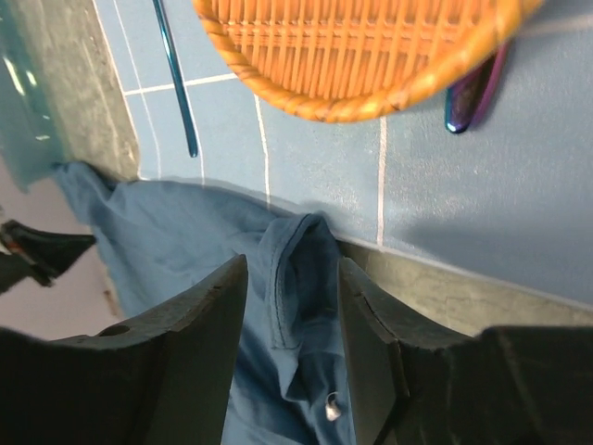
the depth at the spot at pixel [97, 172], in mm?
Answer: 533 millimeters
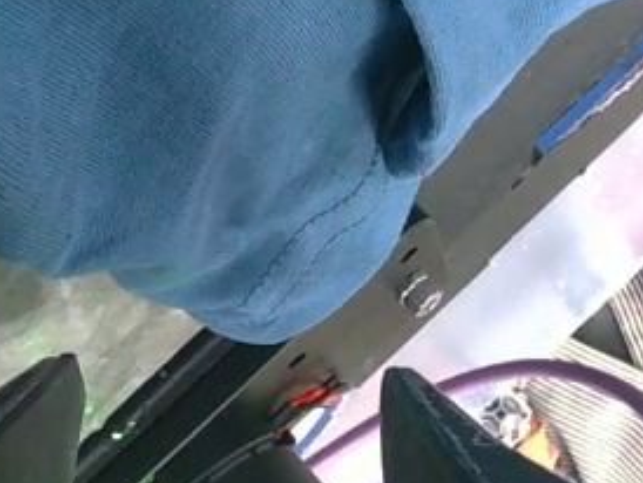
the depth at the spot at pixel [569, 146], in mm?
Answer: 292 millimeters
